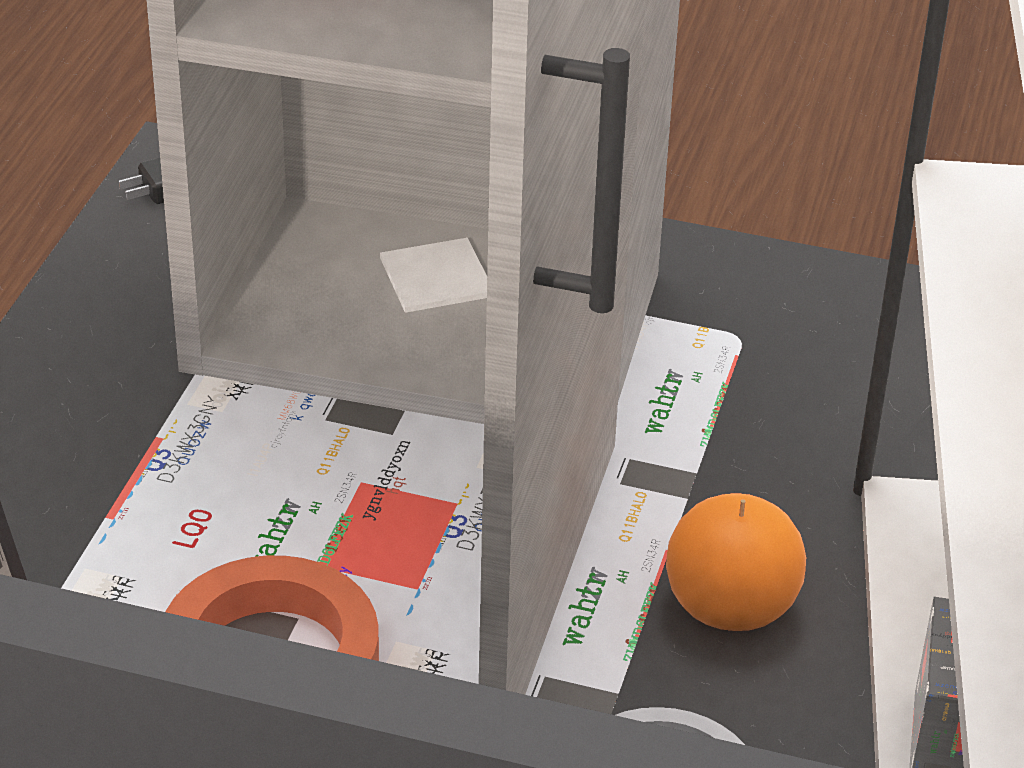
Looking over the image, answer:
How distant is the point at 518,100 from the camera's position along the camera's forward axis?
950 millimetres

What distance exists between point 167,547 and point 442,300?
24.8cm

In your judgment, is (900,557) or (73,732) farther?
(900,557)

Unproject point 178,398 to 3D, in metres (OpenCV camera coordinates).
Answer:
(-0.197, 0.009, 1.409)

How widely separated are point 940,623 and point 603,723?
663mm

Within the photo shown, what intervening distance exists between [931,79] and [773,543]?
250 millimetres

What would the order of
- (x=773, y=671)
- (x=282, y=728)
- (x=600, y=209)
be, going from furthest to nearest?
(x=773, y=671)
(x=600, y=209)
(x=282, y=728)

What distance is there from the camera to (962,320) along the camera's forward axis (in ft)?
3.654

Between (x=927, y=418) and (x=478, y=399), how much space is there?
266 millimetres

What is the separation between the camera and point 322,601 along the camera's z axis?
1.257 metres

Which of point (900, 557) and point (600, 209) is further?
point (900, 557)

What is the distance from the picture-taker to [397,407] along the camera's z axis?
4.608 feet

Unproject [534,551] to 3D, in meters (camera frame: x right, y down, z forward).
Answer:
(0.011, 0.082, 1.175)

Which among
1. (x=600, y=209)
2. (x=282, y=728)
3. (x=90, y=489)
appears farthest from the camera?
(x=90, y=489)

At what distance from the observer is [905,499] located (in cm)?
134.0

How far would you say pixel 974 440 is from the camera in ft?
3.442

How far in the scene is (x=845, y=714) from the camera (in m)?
1.231

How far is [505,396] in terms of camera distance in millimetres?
1050

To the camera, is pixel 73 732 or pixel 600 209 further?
pixel 600 209

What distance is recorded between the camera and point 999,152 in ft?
9.107

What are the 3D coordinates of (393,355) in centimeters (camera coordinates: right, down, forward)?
(-7.0, -1.7, 141.9)

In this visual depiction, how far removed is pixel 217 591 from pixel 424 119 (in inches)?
14.39

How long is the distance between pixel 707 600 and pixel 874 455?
161mm
